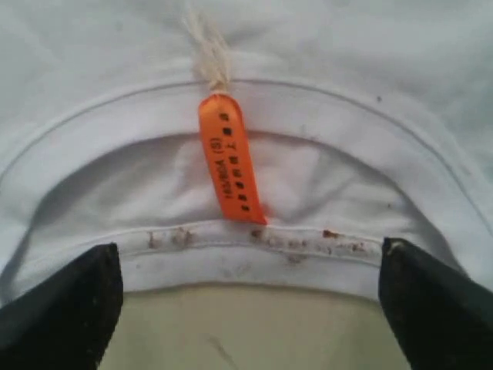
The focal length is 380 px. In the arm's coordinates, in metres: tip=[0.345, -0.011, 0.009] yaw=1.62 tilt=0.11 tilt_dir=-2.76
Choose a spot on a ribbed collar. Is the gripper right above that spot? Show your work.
Ribbed collar: pixel (254, 250)
Where the gripper would land: (251, 241)
Error right in the image ≈ 0.001 m
Error up in the image ≈ -0.003 m
Image right, in the arm's axes = (cos(yaw), sin(yaw)) = (cos(1.62), sin(1.62)) = (-0.049, 0.999)
Image up, in the arm's axes = (-sin(yaw), cos(yaw)) = (-0.999, -0.049)
Move = error right * image right + error up * image up = 0.001 * (-0.049, 0.999) + (-0.003) * (-0.999, -0.049) = (0.003, 0.001) m
Goal = tip + move = (0.345, -0.011) + (0.003, 0.001) = (0.348, -0.010) m
Distance to move = sqrt(0.003^2 + 0.001^2) = 0.003 m
Lined up (within 0.02 m)? 0.003 < 0.02, so yes
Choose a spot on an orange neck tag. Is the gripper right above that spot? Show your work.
Orange neck tag: pixel (229, 159)
Where the gripper would land: (251, 241)
Error right in the image ≈ -0.007 m
Error up in the image ≈ 0.033 m
Image right, in the arm's axes = (cos(yaw), sin(yaw)) = (cos(1.62), sin(1.62)) = (-0.049, 0.999)
Image up, in the arm's axes = (-sin(yaw), cos(yaw)) = (-0.999, -0.049)
Move = error right * image right + error up * image up = -0.007 * (-0.049, 0.999) + 0.033 * (-0.999, -0.049) = (-0.033, -0.009) m
Goal = tip + move = (0.345, -0.011) + (-0.033, -0.009) = (0.312, -0.020) m
Distance to move = sqrt((-0.033)^2 + (-0.009)^2) = 0.034 m
Lined up (within 0.02 m)? 0.034 >= 0.02, so no
